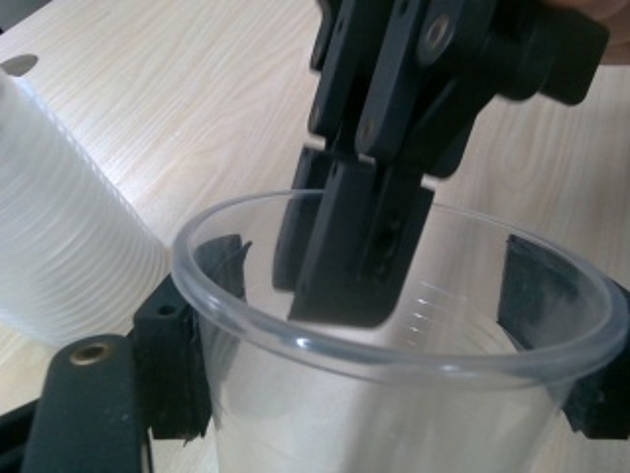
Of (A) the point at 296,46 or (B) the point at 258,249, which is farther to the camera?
(A) the point at 296,46

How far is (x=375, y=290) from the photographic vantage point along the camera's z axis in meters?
0.097

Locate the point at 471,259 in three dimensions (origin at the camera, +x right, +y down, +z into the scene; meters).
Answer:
(0.048, 0.007, 0.128)

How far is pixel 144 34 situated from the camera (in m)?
0.389

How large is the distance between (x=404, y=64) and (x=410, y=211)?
30mm

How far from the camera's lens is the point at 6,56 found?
42.1 centimetres

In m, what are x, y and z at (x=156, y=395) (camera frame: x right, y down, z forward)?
(-0.028, 0.028, 0.075)

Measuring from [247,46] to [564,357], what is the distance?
0.335m

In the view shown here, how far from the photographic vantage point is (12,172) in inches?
5.55

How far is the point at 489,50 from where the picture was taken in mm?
63

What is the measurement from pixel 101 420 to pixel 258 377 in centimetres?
2.2

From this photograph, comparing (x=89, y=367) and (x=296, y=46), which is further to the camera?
(x=296, y=46)

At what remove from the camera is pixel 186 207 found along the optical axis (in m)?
0.238

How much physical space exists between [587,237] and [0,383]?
0.865 feet

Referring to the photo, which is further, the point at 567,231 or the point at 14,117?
the point at 567,231

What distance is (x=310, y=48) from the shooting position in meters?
0.316

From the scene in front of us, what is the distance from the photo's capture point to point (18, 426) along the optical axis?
64mm

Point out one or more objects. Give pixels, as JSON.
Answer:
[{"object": "clear cup", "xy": [406, 395]}]
